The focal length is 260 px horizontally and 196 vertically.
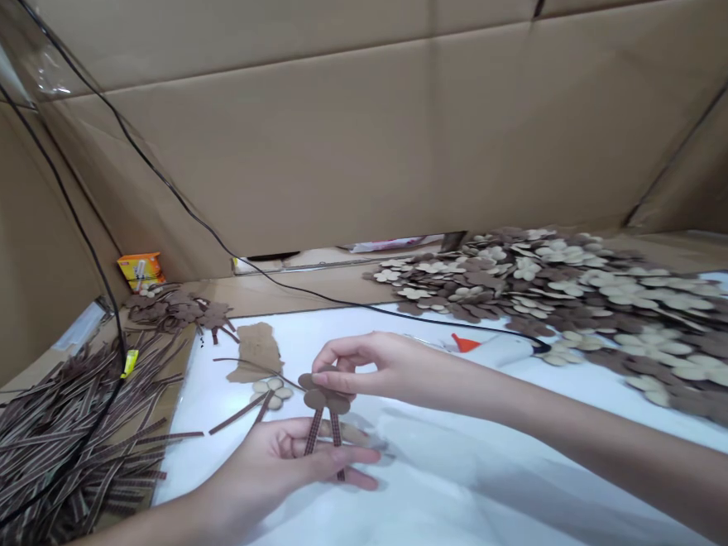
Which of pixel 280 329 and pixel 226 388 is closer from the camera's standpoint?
pixel 226 388

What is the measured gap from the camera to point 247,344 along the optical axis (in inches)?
13.48

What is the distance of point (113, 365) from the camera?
0.250 meters

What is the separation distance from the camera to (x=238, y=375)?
0.290 meters

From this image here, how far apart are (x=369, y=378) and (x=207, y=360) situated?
240 mm

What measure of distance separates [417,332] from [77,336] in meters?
0.538

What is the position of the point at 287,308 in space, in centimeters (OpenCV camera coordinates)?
(-12.5, 8.1, 43.3)

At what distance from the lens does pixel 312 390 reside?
21.2cm

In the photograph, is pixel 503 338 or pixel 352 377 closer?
pixel 352 377

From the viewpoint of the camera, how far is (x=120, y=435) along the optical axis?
0.186 metres

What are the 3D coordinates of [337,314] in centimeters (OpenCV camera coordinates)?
(-4.3, 8.8, 43.3)

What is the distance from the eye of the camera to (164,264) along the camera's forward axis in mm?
457

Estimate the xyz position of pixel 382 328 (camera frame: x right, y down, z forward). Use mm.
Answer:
(22, 107, 417)

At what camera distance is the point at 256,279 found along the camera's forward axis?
519mm

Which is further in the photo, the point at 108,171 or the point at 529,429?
the point at 108,171

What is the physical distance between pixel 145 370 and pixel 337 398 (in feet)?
0.838

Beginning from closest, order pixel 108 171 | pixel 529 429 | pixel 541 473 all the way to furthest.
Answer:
1. pixel 529 429
2. pixel 541 473
3. pixel 108 171

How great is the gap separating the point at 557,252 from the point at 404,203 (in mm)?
248

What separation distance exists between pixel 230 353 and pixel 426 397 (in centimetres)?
25.6

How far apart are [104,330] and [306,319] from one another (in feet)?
1.163

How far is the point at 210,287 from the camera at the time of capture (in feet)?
1.568

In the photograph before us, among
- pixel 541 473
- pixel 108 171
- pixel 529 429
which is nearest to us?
pixel 529 429

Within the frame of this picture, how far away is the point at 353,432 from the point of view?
0.686 feet
